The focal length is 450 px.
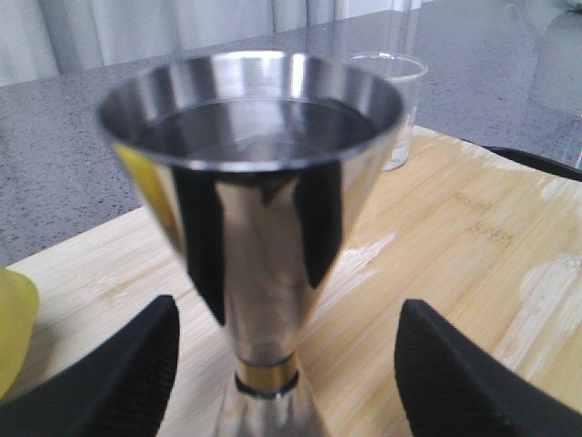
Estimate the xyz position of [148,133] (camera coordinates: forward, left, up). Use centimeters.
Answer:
(7.8, 2.5, 1.2)

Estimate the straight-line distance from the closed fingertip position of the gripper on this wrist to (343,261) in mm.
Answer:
101

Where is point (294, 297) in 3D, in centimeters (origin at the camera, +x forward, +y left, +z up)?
(7.6, 0.0, -1.7)

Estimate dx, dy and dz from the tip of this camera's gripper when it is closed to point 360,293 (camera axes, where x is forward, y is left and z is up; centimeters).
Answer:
(8.0, -3.1, -0.8)

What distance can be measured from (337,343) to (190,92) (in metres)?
0.122

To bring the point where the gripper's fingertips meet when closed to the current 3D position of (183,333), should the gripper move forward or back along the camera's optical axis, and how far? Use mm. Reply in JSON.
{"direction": "forward", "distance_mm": 62}

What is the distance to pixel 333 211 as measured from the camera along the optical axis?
0.063 metres

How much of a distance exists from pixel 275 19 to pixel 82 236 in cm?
51.4

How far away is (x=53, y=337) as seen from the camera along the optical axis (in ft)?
0.577

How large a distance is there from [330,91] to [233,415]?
3.18 inches

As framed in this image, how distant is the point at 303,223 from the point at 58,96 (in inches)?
17.57

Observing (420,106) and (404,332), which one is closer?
(404,332)

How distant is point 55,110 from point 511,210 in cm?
37.7

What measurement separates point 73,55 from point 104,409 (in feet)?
1.717

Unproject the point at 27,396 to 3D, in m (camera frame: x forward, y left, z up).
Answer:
(0.068, 0.040, -0.030)

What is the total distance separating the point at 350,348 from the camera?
0.172 meters

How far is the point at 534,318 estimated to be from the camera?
0.186 meters

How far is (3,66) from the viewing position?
454 mm

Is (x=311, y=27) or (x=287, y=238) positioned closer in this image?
(x=287, y=238)

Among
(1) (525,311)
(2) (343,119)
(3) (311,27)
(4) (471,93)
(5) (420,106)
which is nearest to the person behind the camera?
(2) (343,119)

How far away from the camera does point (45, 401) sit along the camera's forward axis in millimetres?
67

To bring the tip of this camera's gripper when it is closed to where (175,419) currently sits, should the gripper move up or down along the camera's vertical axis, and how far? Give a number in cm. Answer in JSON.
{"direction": "down", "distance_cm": 3.9}

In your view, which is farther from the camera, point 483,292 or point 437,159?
point 437,159

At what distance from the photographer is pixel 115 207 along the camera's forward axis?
28.1cm

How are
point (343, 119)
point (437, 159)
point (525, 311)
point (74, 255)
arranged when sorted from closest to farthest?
point (343, 119), point (525, 311), point (74, 255), point (437, 159)

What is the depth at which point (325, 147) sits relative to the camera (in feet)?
0.266

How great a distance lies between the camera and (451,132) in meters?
0.377
